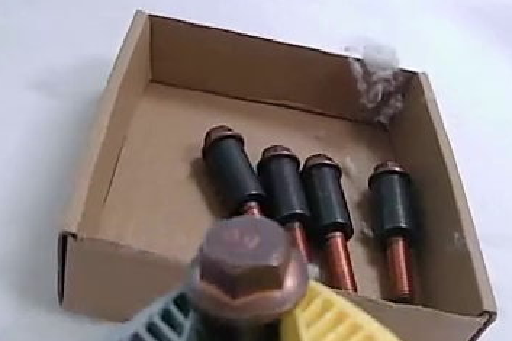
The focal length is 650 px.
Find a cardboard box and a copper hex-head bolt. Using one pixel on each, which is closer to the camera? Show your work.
Cardboard box: pixel (183, 79), depth ≈ 37.3 cm
Copper hex-head bolt: pixel (390, 183), depth ≈ 32.9 cm
Compare the depths: 32.9 < 37.3
Answer: copper hex-head bolt
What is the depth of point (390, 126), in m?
0.390
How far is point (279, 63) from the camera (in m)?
0.363
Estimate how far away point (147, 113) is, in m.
0.352
